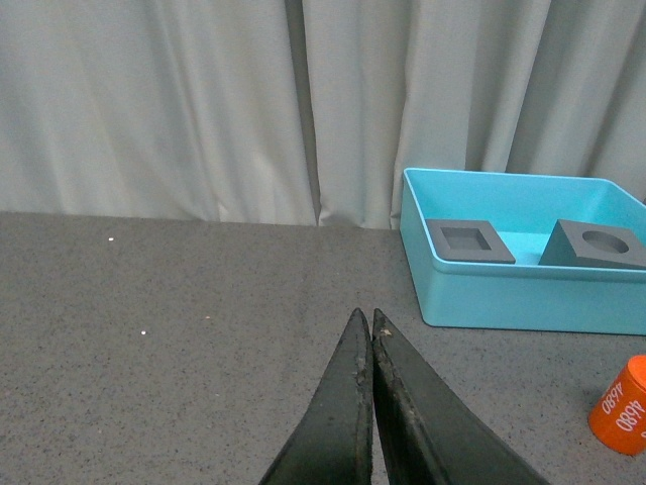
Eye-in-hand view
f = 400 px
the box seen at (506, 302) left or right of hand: right
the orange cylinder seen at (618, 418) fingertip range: 37 cm
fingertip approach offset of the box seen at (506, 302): 28 cm
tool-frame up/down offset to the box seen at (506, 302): down: 21 cm
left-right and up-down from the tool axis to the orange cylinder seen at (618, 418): right: 25 cm, down: 23 cm
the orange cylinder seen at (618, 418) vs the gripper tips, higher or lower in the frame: lower
